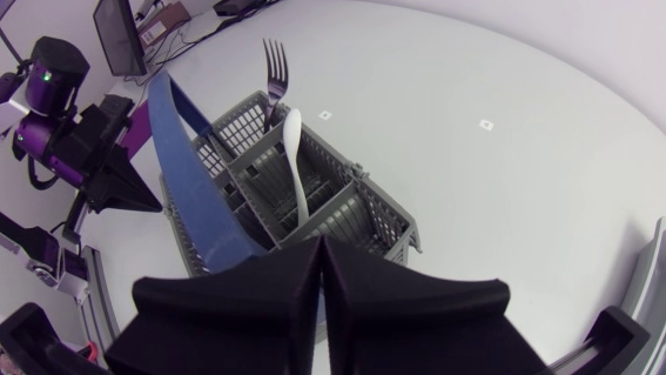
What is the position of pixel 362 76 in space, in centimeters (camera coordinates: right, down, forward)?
(5.0, -18.3, 41.5)

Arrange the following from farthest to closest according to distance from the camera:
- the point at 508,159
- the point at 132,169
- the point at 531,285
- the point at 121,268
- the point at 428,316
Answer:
the point at 121,268
the point at 508,159
the point at 132,169
the point at 531,285
the point at 428,316

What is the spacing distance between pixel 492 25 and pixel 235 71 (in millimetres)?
587

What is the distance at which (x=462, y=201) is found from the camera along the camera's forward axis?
272 mm

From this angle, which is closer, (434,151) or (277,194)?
(277,194)

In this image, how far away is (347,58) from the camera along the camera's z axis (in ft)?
1.492

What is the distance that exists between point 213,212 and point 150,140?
599mm

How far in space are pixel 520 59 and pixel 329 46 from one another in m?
0.380

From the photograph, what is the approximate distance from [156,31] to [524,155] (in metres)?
2.302

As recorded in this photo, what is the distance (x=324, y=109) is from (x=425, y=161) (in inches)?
6.99

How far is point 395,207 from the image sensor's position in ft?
0.552

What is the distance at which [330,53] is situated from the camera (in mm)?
477

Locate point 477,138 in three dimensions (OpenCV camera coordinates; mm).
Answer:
(186, -61, 303)

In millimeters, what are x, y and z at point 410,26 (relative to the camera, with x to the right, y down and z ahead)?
(164, -330, 464)

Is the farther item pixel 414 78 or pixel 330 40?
pixel 330 40

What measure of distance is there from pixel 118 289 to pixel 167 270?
0.147 metres

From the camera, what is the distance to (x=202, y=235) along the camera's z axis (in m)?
0.079

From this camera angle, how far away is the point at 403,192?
29.8 centimetres

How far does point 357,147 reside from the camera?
346 millimetres

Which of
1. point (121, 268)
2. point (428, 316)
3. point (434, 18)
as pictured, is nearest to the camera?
point (428, 316)

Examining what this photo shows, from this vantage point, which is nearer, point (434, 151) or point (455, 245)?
point (455, 245)

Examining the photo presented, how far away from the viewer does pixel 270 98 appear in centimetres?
24.7

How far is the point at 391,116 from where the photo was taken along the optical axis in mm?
357
